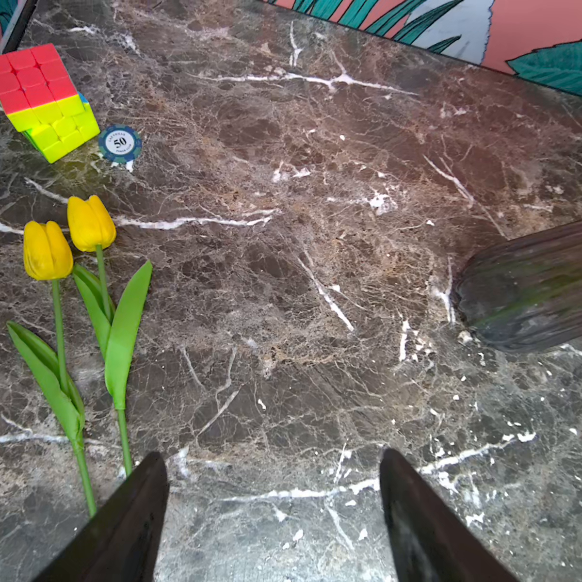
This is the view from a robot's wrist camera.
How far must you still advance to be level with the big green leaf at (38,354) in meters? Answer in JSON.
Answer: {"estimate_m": 0.140}
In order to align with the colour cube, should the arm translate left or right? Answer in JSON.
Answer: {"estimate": "left"}
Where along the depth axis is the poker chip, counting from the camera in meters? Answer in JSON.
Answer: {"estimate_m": 0.323}
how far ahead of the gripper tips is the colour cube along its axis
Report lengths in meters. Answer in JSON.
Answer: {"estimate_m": 0.235}
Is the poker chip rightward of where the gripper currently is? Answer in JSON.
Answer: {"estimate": false}
